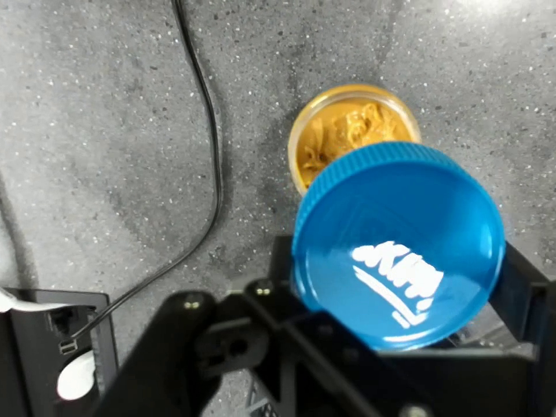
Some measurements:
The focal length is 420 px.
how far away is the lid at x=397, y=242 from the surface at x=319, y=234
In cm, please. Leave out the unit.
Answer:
2.7
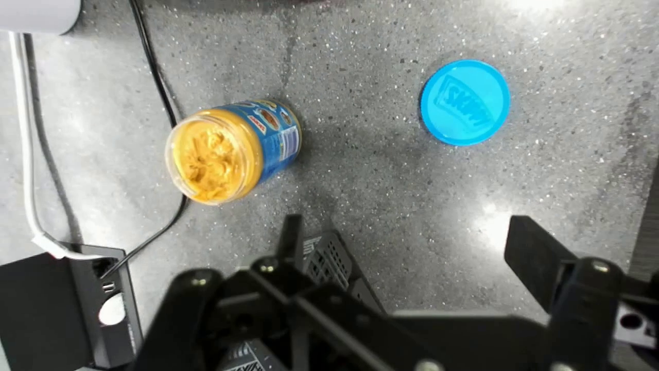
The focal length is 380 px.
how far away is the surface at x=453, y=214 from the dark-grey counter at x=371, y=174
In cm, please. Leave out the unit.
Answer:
8.9
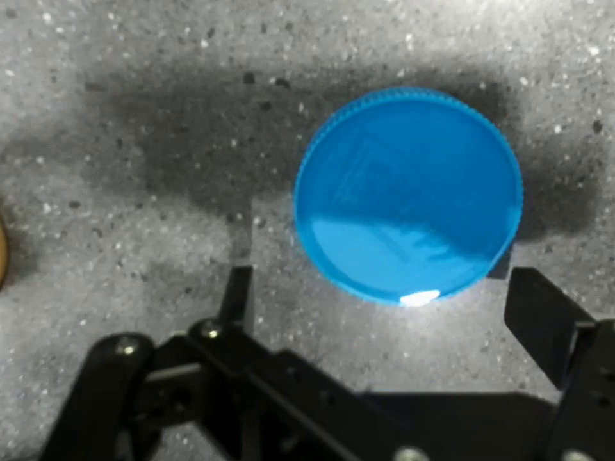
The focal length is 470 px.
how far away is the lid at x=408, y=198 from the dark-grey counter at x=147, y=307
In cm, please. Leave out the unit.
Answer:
12.0
